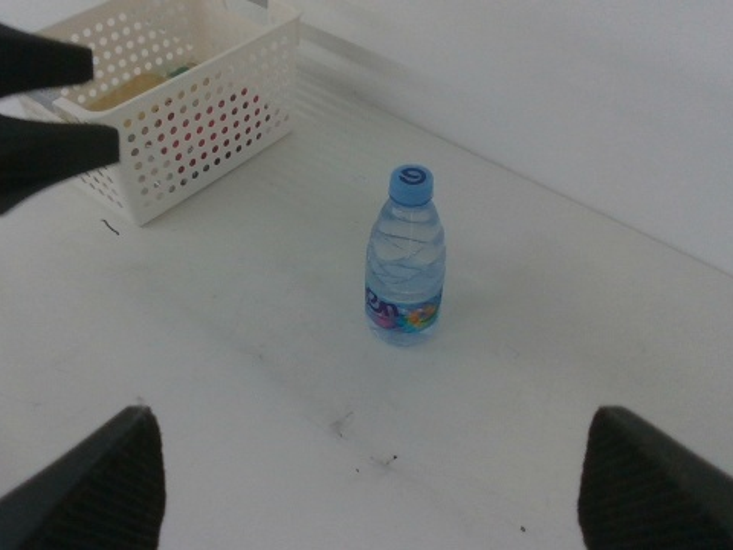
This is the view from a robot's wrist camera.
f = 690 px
Prompt: Quick check: width of the bottle, in m? Answer in a sentence.
Response: The true width of the bottle is 0.060 m.

Prompt: Estimate the camera's range to the bottle. (Unit: m) Answer in a sentence.
Response: The depth at the bottle is 0.518 m.

